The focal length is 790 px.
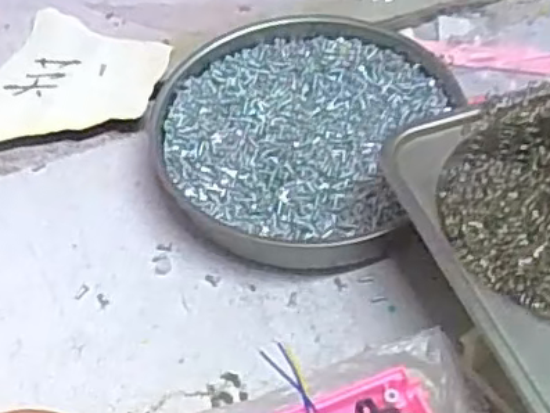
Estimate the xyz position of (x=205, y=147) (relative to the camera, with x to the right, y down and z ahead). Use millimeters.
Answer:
(-31, -26, 357)

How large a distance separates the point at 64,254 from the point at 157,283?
4.5 centimetres

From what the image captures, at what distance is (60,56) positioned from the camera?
410 millimetres

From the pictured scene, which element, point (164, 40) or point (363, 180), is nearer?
point (363, 180)

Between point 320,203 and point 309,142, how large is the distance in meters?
0.035

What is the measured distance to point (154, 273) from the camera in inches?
13.04

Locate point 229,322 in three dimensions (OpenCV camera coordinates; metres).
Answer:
(-0.018, 0.047, 0.317)

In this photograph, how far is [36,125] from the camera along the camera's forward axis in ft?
1.251

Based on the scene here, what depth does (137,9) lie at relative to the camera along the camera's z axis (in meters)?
0.434

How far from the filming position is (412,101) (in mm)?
368

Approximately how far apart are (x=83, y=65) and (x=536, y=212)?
0.770 ft

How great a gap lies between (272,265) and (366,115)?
0.294 ft

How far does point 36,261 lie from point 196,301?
7.4cm

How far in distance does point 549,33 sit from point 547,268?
182mm

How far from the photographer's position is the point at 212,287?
1.071 ft

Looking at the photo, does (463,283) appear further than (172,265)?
No

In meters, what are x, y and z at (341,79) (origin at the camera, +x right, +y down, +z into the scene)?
(0.032, -0.060, 0.382)

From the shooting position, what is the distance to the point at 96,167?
37.3 centimetres

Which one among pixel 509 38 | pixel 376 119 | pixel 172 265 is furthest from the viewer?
pixel 509 38

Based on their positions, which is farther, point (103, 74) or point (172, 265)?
point (103, 74)

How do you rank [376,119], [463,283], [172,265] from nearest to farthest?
1. [463,283]
2. [172,265]
3. [376,119]

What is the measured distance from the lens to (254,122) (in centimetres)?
37.1

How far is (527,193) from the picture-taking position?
11.71 inches
